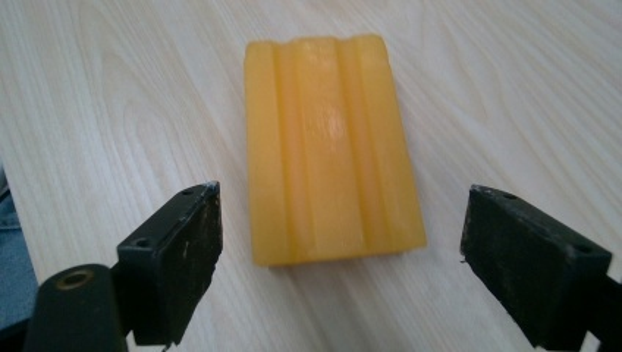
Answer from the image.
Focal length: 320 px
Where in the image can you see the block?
(330, 147)
